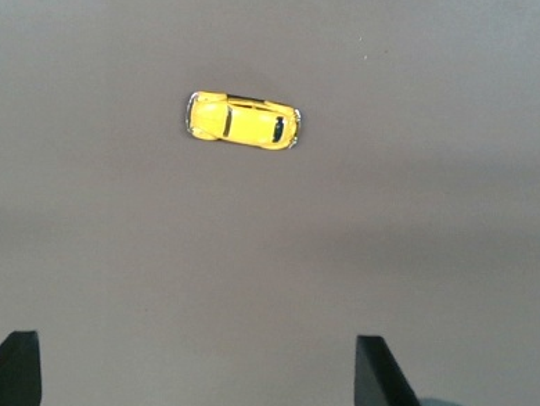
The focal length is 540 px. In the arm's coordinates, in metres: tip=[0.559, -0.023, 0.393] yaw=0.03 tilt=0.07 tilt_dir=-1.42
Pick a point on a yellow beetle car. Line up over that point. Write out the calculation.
Yellow beetle car: pixel (216, 115)
Where the gripper would land: (219, 138)
Gap right in the image ~ -0.002 m
Gap up in the image ~ 0.027 m
Image right, in the arm's axes = (cos(yaw), sin(yaw)) = (cos(0.03), sin(0.03)) = (1.000, 0.030)
Image up, in the arm's axes = (-sin(yaw), cos(yaw)) = (-0.030, 1.000)
Move = gap right * image right + gap up * image up = -0.002 * (1.000, 0.030) + 0.027 * (-0.030, 1.000) = (-0.003, 0.027) m
Target = tip + move = (0.559, -0.023) + (-0.003, 0.027) = (0.556, 0.004) m
Length of the move = sqrt((-0.003)**2 + 0.027**2) = 0.027 m
Lined up already (within 0.02 m)? 0.027 >= 0.02, so no
